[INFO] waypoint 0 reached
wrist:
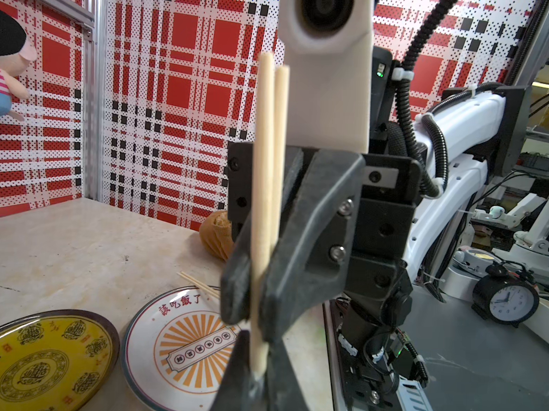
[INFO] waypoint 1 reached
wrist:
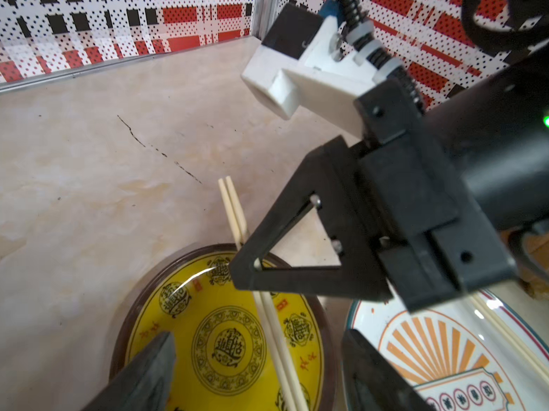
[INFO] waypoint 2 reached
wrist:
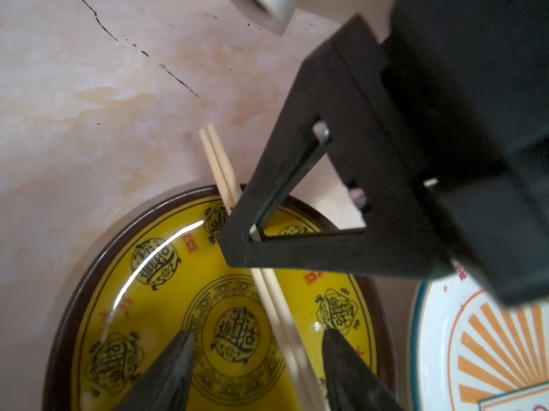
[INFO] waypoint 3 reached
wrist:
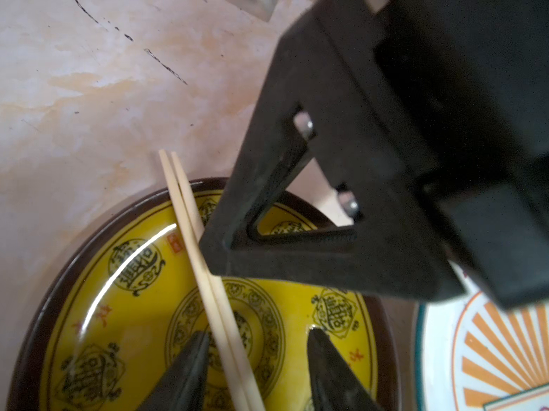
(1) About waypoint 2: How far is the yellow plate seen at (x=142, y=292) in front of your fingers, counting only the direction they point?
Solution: Looks like 2.5 cm.
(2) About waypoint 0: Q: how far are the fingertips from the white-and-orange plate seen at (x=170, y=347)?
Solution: 26.6 cm from the fingertips.
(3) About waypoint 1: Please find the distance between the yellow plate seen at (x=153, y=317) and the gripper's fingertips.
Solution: 11.1 cm away.
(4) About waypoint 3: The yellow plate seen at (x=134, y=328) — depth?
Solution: Looks like 10.4 cm.
